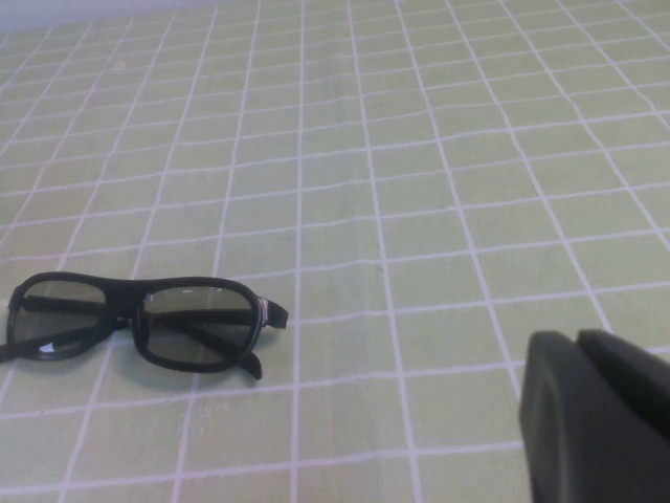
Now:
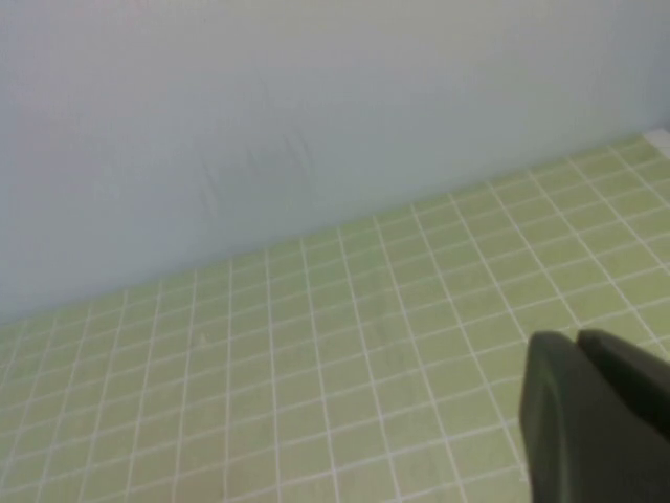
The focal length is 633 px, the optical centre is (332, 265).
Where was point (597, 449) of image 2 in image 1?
on the gripper
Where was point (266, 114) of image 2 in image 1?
out of view
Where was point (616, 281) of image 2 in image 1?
[598, 41]
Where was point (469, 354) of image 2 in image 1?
[416, 88]
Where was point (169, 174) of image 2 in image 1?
out of view
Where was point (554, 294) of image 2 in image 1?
[526, 49]
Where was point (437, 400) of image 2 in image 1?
[368, 120]
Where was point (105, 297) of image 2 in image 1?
[27, 30]
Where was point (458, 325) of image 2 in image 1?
[411, 67]
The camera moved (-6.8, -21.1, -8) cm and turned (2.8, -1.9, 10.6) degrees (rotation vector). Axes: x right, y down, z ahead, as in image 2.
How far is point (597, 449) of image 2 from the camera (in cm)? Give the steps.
Match in image 1: it moves with the camera, so can't triangulate
Depth by eye: about 5.5 cm
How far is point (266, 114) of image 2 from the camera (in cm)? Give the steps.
Match in image 1: out of view, so can't triangulate
Depth by eye: about 68.8 cm
